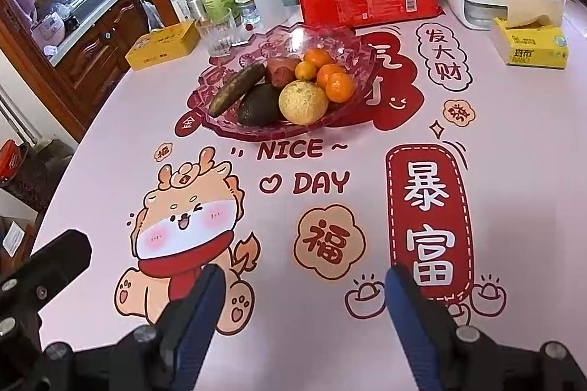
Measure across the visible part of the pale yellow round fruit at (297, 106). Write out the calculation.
True size ≈ 6.0 cm
Endpoints: (286, 118), (318, 86)
Size in pixels = sqrt((318 - 286)^2 + (118 - 86)^2) = 45 px
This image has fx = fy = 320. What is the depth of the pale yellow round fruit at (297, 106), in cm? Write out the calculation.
Distance = focal length * true size / size in pixels = 320 * 6.0 / 45 = 42.7 cm
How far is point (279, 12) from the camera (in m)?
0.650
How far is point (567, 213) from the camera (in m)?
0.306
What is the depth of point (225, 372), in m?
0.298
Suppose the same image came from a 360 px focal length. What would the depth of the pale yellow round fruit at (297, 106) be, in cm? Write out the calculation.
Distance = focal length * true size / size in pixels = 360 * 6.0 / 45 = 48.0 cm
